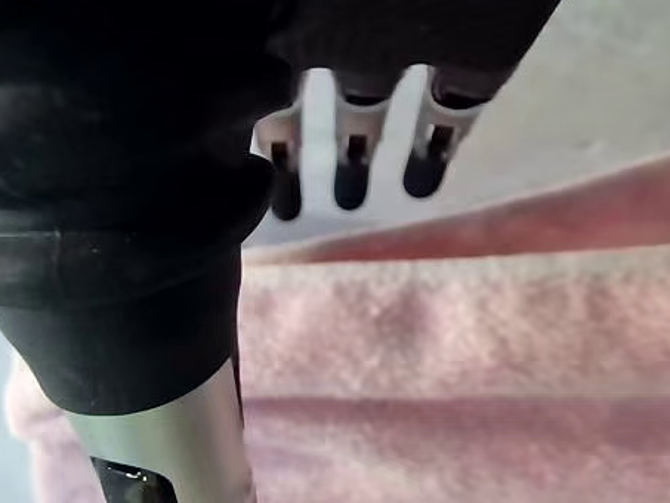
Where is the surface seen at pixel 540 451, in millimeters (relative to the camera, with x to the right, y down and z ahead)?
(92, 90, 205)

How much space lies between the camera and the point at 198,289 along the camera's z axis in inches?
2.66

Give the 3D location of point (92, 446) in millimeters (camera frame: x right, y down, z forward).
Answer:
(-43, 34, 77)

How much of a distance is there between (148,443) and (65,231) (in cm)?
4.3

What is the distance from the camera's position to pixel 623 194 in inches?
8.41

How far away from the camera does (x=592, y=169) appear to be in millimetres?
216

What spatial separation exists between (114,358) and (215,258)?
0.85 inches

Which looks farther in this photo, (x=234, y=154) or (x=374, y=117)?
(x=374, y=117)

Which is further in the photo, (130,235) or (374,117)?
(374,117)

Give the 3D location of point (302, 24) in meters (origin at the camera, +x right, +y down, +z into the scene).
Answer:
(-0.005, -0.033, 0.066)

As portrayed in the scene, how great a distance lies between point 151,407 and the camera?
7.3 centimetres

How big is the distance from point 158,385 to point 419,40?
7.2cm

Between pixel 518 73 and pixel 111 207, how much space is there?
0.22 m

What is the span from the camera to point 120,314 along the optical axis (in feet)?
0.20

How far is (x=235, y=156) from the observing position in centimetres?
6.0

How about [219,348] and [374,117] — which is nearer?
[219,348]

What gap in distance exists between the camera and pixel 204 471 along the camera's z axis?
0.287 ft

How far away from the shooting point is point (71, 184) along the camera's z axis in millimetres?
48

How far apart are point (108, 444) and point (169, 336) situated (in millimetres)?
26

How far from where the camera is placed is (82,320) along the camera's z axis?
60 mm

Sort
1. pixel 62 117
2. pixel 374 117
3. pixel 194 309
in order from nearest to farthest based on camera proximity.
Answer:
pixel 62 117, pixel 194 309, pixel 374 117

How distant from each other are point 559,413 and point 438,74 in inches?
6.97

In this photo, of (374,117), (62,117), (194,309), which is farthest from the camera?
(374,117)
